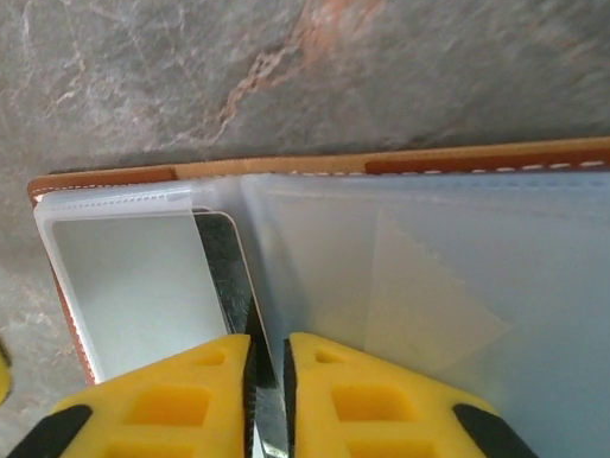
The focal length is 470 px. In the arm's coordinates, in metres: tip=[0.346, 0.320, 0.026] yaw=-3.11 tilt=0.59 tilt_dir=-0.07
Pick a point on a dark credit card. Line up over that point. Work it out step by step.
Dark credit card: pixel (228, 260)
Where the gripper would land: (272, 353)
Gap right in the image ≈ -0.010 m
Gap up in the image ≈ 0.019 m
Image right, in the arm's axes = (cos(yaw), sin(yaw)) = (cos(-3.11), sin(-3.11)) = (-1.000, -0.032)
Image up, in the arm's axes = (-sin(yaw), cos(yaw)) = (0.032, -1.000)
Move = gap right * image right + gap up * image up = -0.010 * (-1.000, -0.032) + 0.019 * (0.032, -1.000) = (0.011, -0.019) m
Goal = tip + move = (0.346, 0.320) + (0.011, -0.019) = (0.357, 0.301) m
Length of the move = sqrt(0.011^2 + (-0.019)^2) = 0.022 m
Lined up before moving (within 0.02 m)? 0.022 >= 0.02, so no
